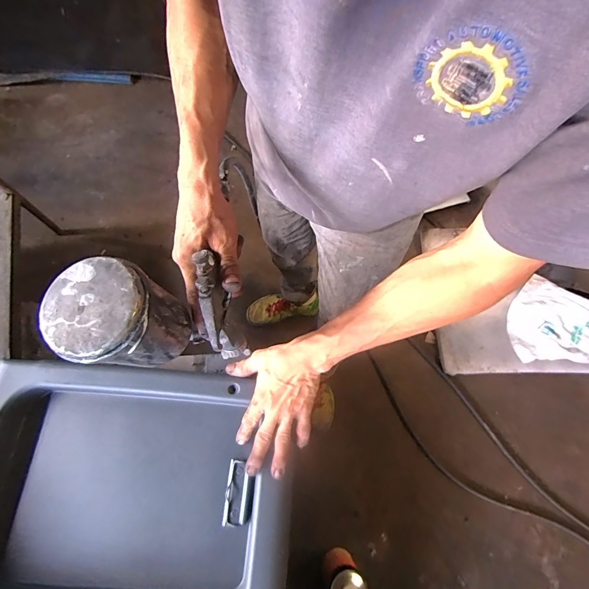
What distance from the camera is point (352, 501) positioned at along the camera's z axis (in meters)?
1.02

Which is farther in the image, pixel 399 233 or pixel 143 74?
pixel 143 74

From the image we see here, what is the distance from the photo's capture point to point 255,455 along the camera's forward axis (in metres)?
0.41

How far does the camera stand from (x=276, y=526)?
0.40 m

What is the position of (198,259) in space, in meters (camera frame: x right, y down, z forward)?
(-0.088, -0.032, 0.295)

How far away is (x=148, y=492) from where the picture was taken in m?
0.43

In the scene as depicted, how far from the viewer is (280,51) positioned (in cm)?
24.9

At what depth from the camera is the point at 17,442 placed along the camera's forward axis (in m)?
0.42

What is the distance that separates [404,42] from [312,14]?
0.06m

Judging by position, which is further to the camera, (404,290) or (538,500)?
(538,500)

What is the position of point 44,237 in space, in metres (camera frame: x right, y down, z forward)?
(-0.912, -0.207, 1.176)

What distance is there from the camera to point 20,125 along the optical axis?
1331 mm

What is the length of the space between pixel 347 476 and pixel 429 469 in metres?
0.28

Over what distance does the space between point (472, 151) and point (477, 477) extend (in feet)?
3.94

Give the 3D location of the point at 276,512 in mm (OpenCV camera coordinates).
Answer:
(-22, 275, 405)

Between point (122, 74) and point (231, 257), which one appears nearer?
point (231, 257)

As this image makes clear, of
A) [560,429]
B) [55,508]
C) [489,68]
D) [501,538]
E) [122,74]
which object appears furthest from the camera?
[122,74]

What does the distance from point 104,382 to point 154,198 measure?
1.06 metres

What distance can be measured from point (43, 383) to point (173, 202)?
1.03 metres

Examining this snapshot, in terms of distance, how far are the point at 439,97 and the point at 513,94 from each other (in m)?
0.04

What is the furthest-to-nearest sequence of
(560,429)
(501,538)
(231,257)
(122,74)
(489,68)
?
(122,74), (560,429), (501,538), (231,257), (489,68)

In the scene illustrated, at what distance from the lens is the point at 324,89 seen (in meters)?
0.24

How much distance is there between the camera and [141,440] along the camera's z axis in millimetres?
450
